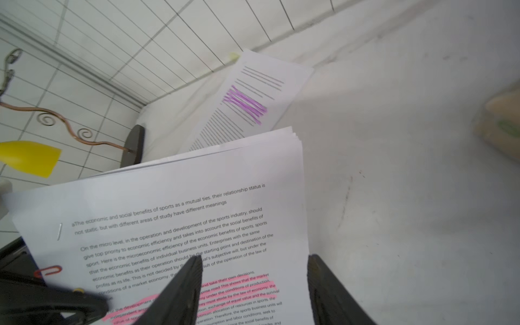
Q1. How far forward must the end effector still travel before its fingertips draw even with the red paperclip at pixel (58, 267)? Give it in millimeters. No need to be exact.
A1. 28

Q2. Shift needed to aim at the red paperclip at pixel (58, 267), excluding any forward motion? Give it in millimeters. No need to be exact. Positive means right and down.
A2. (-151, 43)

